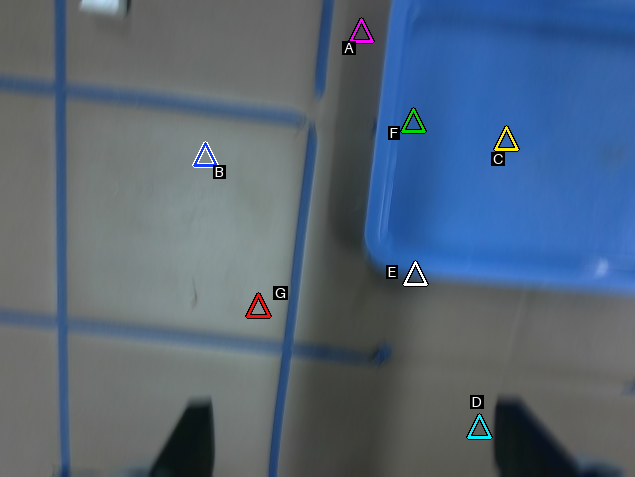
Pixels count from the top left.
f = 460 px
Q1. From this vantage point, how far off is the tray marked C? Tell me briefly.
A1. The tray marked C sits about 17.3 inches away.

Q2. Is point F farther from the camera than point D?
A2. No.

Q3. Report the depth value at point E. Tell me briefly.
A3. Depth: 17.4 inches.

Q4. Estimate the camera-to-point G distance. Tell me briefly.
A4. Approximately 19.0 inches.

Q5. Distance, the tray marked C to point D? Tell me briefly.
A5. 12.5 inches or so.

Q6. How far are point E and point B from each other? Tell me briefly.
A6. roughly 9.2 inches

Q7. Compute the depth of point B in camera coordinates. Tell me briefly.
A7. It's about 17.6 inches away.

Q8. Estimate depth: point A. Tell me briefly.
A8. It's roughly 16.5 inches from the lens.

